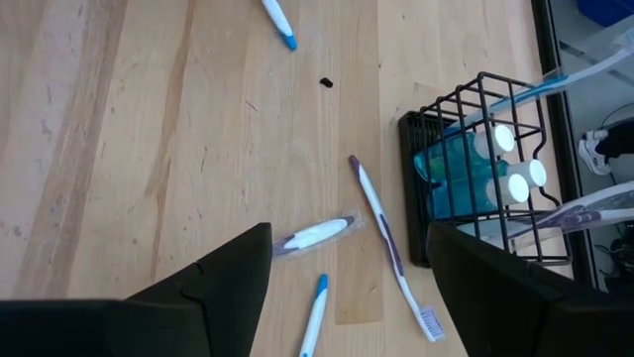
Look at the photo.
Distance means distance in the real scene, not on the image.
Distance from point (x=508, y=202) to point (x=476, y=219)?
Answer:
2.6 cm
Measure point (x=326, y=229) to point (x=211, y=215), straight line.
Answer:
9.3 cm
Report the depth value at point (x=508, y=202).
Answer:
23.9 cm
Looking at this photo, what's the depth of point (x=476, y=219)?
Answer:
24.5 cm
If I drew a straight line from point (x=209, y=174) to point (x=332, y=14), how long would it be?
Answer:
21.2 cm
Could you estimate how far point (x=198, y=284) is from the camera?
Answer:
6.3 cm
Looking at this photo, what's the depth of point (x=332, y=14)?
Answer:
33.1 cm
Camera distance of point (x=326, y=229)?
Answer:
27.0 cm
